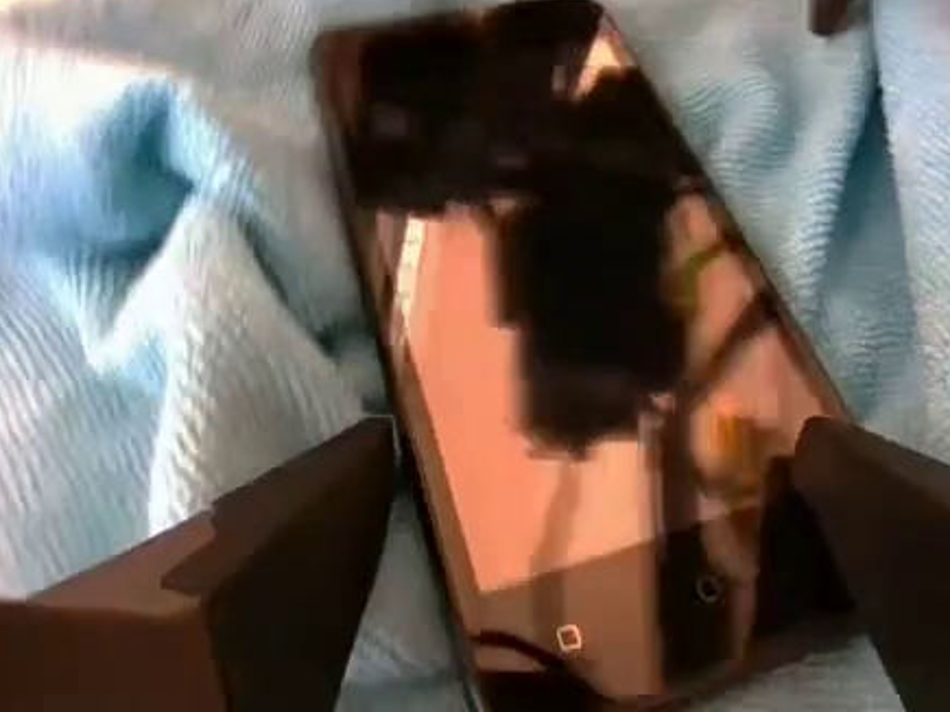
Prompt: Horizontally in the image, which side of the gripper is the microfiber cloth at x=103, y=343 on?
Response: left

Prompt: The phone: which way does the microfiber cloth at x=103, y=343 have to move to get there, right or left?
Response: right

